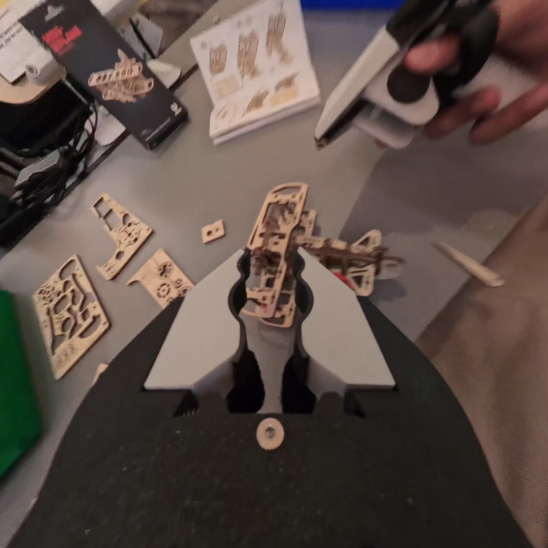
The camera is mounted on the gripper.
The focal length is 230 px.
From where the picture was taken, the wooden model at pixel (278, 225) is about 8.0 in away.
The grey table at pixel (207, 177) appears at a camera distance of 13.1 in.
For the wooden stick at pixel (468, 264) versus the spot at pixel (342, 113), closer to the camera is the spot at pixel (342, 113).
Of the spot at pixel (62, 192) and the booklet at pixel (261, 74), the more remote from the camera is the spot at pixel (62, 192).
The spot at pixel (436, 64) lies at roughly 5.4 in from the camera.
Given the dark box at pixel (118, 74) and the spot at pixel (267, 360), the farther one from the lens is the dark box at pixel (118, 74).
In terms of distance to the camera, between the spot at pixel (267, 347) and the spot at pixel (28, 431) the larger belongs to the spot at pixel (28, 431).
Along the camera's viewing axis, the spot at pixel (544, 547) is 5.1 in out.
